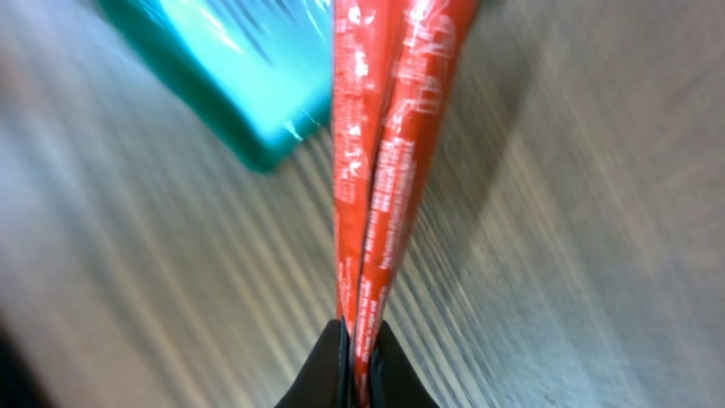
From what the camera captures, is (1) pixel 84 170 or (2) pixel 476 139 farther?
(1) pixel 84 170

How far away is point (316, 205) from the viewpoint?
13.2 centimetres

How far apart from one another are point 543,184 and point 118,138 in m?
0.16

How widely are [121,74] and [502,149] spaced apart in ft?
0.48

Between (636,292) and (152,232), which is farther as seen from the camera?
(152,232)

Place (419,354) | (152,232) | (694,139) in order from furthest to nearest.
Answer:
(152,232) → (419,354) → (694,139)

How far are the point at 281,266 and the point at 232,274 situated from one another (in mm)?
23

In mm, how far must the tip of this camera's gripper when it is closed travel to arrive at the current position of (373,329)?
21

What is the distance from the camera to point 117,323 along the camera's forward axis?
171 mm

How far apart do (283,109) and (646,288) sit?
126 mm

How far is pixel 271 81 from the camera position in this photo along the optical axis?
122 millimetres

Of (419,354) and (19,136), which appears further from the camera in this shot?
(19,136)

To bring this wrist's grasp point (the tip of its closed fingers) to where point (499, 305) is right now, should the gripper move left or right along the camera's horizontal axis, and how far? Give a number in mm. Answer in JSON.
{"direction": "right", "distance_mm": 47}

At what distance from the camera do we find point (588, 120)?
10.5cm

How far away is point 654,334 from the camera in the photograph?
11.1 cm

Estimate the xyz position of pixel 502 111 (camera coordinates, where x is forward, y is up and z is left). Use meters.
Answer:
(0.110, 0.027, -0.043)

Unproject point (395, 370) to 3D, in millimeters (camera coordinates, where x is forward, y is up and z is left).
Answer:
(67, -30, -7)

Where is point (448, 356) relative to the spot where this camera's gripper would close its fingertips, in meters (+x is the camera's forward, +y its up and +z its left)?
(0.036, -0.020, -0.032)

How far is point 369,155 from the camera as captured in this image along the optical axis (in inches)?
3.12

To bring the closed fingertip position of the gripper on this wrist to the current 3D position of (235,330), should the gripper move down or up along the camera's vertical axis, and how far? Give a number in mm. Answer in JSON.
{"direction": "down", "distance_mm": 18}

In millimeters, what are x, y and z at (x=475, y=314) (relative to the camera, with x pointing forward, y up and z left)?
(125, -38, -40)

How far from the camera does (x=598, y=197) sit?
0.11 m

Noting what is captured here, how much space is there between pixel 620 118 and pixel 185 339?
0.18 m

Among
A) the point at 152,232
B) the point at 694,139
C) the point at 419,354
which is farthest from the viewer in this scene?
the point at 152,232

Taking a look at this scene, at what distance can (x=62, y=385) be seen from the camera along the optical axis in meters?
0.19

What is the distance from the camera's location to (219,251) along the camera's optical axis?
0.484 ft

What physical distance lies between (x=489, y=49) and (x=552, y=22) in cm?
1.8
